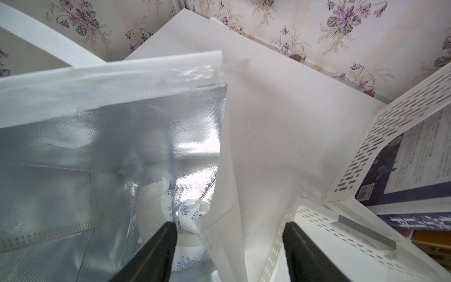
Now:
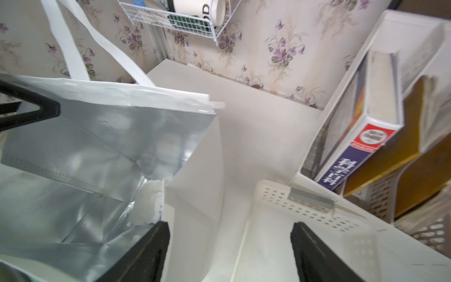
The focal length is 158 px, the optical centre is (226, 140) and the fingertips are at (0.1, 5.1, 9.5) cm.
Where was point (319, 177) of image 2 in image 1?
[385, 211]
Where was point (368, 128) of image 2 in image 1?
out of view
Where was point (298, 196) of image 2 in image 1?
[348, 229]
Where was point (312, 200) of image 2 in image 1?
[368, 237]
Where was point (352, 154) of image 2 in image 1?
out of view
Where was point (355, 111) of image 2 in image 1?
out of view
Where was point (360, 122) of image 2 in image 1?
out of view
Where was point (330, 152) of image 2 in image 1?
[417, 187]
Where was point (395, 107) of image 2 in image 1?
out of view
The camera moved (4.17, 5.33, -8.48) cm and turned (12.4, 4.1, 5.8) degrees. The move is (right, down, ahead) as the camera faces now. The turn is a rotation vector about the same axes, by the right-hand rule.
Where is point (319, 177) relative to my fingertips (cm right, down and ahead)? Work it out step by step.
In image 1: (385, 211)
Lens distortion: small
Corrected for the turn = (385, 211) rotated by (-12.4, -4.1, -5.8) degrees = (388, 232)
Disparity in x = 388 − 319 = 69 px
Pixels from centre = 388 − 226 = 162 px
Depth = (focal length × move right − pixels from centre × move ahead) ÷ disparity = (158 × 4.17 − 162 × (-8.48)) ÷ 69 = (658.86 − (-1373.76)) ÷ 69 = 2032.62 ÷ 69 = 29.5 cm
Right of the camera ≈ 17.4 cm
Down from the camera ≈ 6.5 cm
From the fingertips = (right, down, depth) − fingertips = (17.4, 6.5, 29.5) − (0.1, 5.1, 9.5) = (17.3, 1.4, 20.0) cm
Between the fingers? no
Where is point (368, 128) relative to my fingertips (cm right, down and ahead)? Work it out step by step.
In image 1: out of view, so can't triangulate
Estimated depth ≈ 18.6 cm
Right of the camera ≈ 16.7 cm
Down from the camera ≈ -1.2 cm
From the fingertips = (right, down, depth) − fingertips = (16.7, -1.2, 18.6) − (0.1, 5.1, 9.5) = (16.6, -6.3, 9.1) cm
Between the fingers? no
